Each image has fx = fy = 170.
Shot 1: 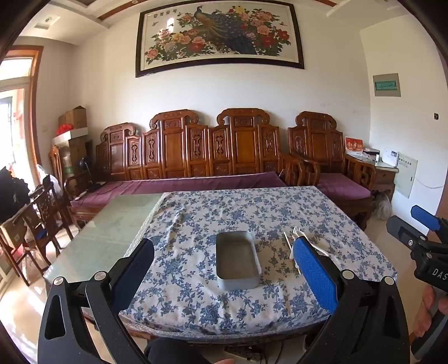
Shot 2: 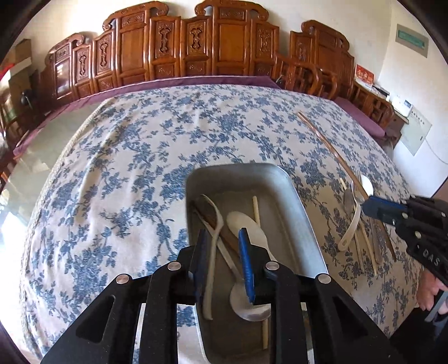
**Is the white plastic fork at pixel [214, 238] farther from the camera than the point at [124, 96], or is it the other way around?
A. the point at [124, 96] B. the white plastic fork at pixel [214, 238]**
A. the point at [124, 96]

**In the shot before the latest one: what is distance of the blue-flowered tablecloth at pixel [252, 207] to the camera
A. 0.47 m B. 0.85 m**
B. 0.85 m

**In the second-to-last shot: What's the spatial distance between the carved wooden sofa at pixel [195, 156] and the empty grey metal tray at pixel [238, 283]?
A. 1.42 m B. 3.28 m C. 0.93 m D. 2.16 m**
A. 1.42 m

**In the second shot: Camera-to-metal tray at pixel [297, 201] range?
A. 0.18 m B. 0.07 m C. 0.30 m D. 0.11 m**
A. 0.18 m

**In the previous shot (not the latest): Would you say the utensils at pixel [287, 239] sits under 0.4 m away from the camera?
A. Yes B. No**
B. No

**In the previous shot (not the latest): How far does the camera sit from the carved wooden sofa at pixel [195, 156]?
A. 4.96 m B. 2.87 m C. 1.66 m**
C. 1.66 m

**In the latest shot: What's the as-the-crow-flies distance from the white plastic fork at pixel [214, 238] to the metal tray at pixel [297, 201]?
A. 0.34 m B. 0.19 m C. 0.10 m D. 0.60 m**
C. 0.10 m

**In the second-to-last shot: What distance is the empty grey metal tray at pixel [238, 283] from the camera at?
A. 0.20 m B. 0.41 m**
B. 0.41 m

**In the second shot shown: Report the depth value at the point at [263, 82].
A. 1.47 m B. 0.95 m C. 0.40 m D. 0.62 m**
B. 0.95 m

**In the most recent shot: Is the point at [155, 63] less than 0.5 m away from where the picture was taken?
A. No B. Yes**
A. No

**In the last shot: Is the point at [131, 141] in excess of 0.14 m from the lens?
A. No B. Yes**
B. Yes

